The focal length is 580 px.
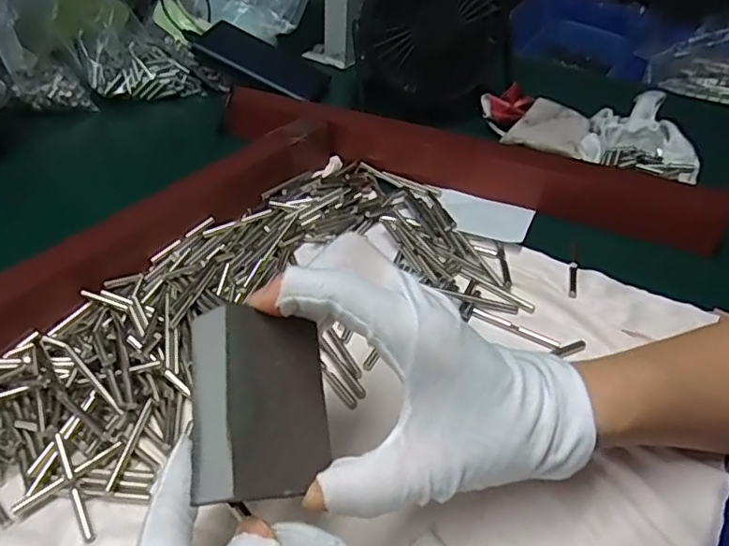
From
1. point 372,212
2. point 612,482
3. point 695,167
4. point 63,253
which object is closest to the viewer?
point 612,482

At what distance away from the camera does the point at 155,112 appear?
561 millimetres

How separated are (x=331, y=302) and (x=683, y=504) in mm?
197

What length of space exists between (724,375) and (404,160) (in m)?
0.28

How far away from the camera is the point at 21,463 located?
0.28 metres

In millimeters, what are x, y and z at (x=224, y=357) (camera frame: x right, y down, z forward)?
(-50, 30, 203)

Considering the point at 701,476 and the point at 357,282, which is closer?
the point at 357,282

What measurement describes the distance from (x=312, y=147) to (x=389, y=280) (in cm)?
26.5

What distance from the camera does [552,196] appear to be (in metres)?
0.43

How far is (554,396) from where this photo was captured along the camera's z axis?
0.23 metres

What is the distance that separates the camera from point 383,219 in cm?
43.0

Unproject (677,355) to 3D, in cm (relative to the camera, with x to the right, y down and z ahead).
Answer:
(14.2, 3.8, 27.3)

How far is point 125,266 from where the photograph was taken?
368 millimetres

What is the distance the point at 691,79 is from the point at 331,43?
37.66 inches

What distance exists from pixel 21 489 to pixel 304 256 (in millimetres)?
219

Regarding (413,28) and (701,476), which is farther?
(413,28)

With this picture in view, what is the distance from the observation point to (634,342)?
13.67 inches

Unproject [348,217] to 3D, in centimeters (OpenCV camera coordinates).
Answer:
(-1.2, -4.1, 42.5)

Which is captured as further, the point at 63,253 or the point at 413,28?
the point at 413,28

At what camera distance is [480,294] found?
1.238ft

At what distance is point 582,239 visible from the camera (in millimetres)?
437

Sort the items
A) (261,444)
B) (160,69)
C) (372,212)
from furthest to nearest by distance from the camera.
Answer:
(160,69), (372,212), (261,444)

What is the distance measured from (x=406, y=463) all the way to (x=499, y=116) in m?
0.39
